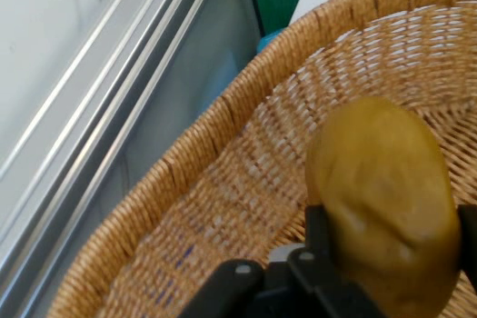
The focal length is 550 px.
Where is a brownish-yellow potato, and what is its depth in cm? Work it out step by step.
Position in the image: (376, 172)
Edge pixels: (342, 107), (438, 313)
Apparent size = √((438 - 342)² + (313 - 107)²) = 227 px
True size ≈ 7.4 cm
Depth = focal length · true size / apparent size = 550 · 7.4 / 227 = 17.9 cm
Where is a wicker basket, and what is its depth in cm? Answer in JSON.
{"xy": [471, 44], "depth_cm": 32.8}
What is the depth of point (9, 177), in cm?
41.1
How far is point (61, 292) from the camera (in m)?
0.226
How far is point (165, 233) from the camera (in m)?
0.266
